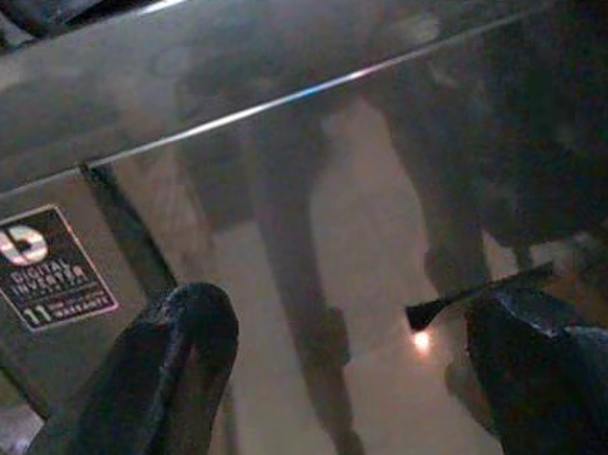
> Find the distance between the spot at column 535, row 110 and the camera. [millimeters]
Approximately 294 mm
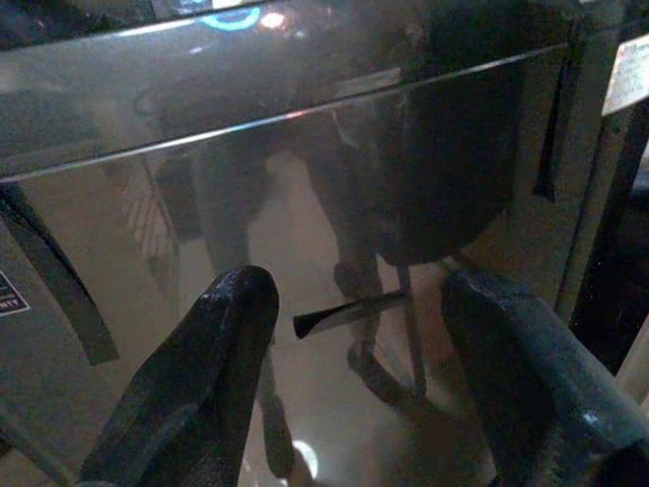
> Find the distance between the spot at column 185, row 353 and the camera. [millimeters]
Approximately 67 mm
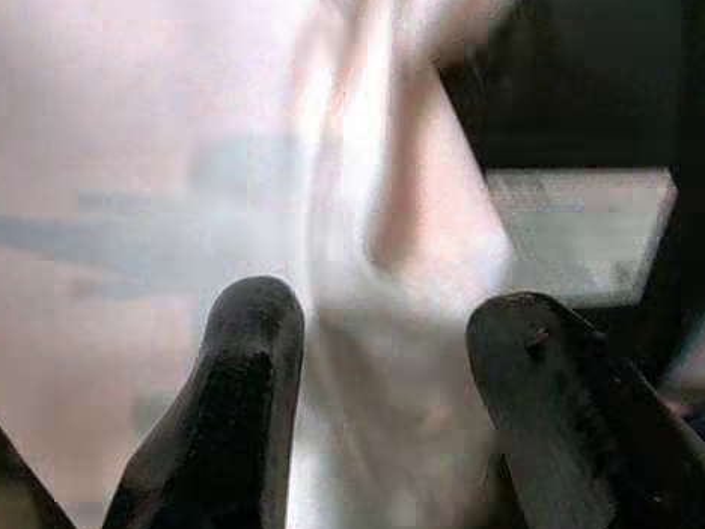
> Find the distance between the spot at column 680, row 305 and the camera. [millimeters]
Approximately 238 mm
